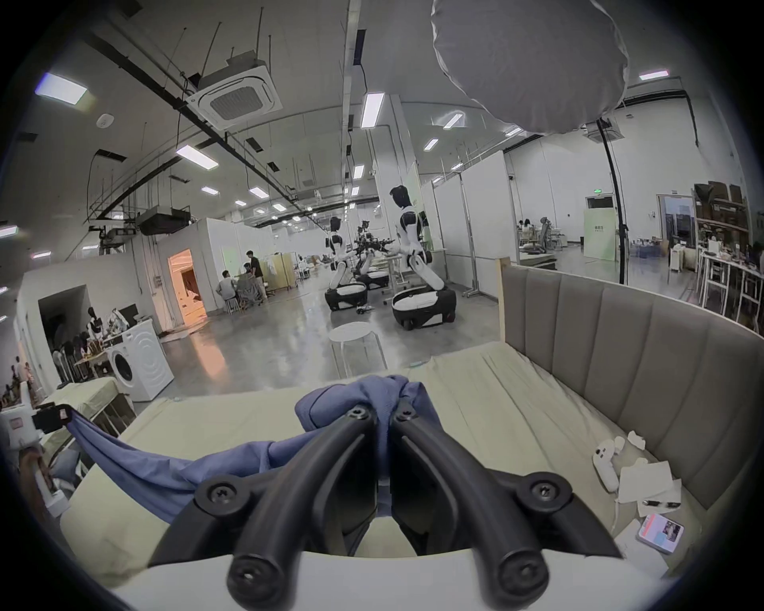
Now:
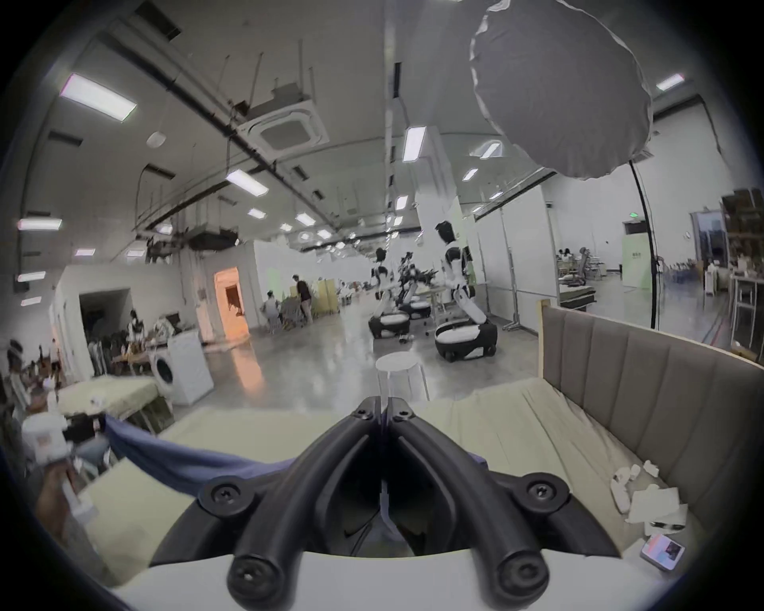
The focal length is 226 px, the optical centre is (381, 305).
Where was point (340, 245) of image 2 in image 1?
[297, 218]
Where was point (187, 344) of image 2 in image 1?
[142, 335]
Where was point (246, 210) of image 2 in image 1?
[198, 188]
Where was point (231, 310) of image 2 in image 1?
[189, 295]
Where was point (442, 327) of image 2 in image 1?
[399, 295]
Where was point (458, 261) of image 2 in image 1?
[414, 226]
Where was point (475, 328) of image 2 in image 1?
[433, 295]
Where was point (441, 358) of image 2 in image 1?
[399, 326]
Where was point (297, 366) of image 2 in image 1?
[255, 345]
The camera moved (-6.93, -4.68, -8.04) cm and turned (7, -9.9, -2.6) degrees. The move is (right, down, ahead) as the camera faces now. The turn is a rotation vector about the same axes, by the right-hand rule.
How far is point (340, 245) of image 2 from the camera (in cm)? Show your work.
Same point in image 1: (297, 218)
Lens distortion: too large to triangulate
Depth ≈ 801.9 cm
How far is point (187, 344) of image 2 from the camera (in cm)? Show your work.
Same point in image 1: (142, 335)
Lens distortion: too large to triangulate
Depth ≈ 212.0 cm
